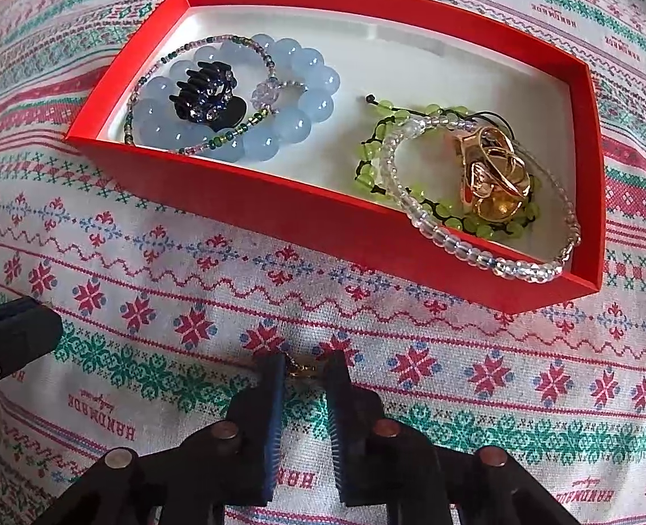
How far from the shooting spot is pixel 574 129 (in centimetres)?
10.5

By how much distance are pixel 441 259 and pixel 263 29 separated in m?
0.12

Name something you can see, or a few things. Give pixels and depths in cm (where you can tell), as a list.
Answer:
- clear bead bracelet [437,230]
- gold clip [488,180]: 10.2 cm
- blue bead bracelet [307,117]
- red box [260,208]: 11.7 cm
- patterned tablecloth [545,401]: 11.7 cm
- green bead bracelet [368,157]

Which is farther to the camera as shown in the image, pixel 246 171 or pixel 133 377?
pixel 133 377

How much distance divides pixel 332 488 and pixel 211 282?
0.325ft

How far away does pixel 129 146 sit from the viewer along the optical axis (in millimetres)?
100

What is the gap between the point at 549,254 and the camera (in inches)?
3.68

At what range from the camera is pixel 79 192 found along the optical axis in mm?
153

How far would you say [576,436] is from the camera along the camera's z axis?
0.363 feet

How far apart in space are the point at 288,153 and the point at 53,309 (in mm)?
139

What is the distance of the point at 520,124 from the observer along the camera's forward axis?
113mm

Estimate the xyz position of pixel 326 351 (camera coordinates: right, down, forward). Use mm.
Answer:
(1, 34, 131)

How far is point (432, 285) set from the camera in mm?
134

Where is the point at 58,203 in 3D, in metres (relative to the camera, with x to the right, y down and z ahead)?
(-0.144, -0.034, 0.150)

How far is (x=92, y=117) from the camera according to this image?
0.364 feet

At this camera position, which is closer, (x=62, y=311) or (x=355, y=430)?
(x=355, y=430)

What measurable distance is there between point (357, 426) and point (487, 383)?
6.9 centimetres
